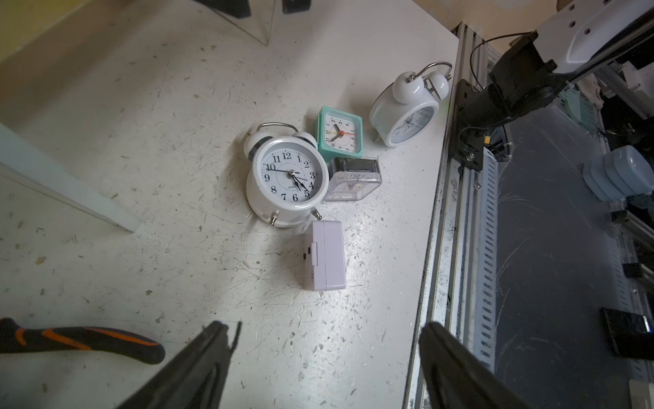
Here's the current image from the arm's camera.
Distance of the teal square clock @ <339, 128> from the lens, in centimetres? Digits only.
29.9

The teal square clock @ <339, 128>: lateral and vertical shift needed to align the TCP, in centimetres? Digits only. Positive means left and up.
[-1.9, 3.6]

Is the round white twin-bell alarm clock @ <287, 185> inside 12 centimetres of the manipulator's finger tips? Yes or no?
no

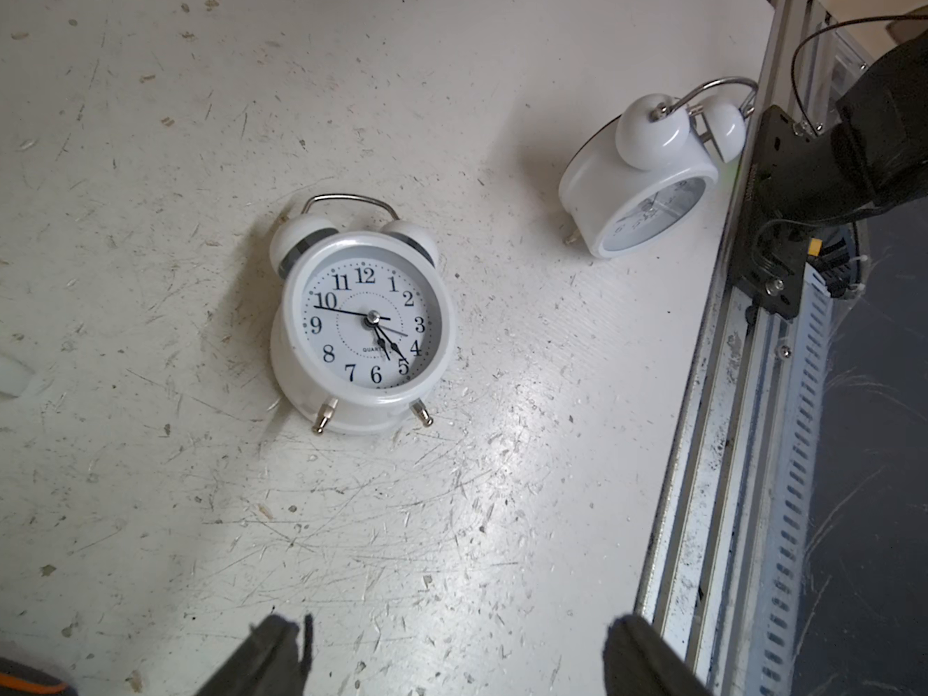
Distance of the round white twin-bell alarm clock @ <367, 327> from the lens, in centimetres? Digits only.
21.7

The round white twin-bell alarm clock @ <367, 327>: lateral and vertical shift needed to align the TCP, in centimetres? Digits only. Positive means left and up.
[4.0, 0.8]

